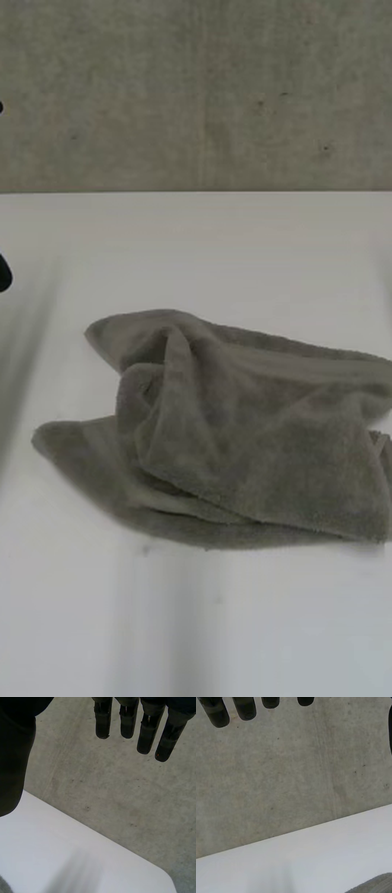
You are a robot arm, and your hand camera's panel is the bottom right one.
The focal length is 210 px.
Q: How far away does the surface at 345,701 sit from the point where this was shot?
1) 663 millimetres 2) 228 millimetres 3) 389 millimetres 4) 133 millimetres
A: 1) 663 millimetres
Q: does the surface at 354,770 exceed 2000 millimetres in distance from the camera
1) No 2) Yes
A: 1) No
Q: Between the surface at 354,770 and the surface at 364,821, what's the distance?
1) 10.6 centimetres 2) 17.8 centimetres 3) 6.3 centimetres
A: 2) 17.8 centimetres
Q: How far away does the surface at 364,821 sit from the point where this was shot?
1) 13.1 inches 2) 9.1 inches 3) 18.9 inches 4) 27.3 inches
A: 4) 27.3 inches
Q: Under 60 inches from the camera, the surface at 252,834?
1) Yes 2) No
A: 1) Yes
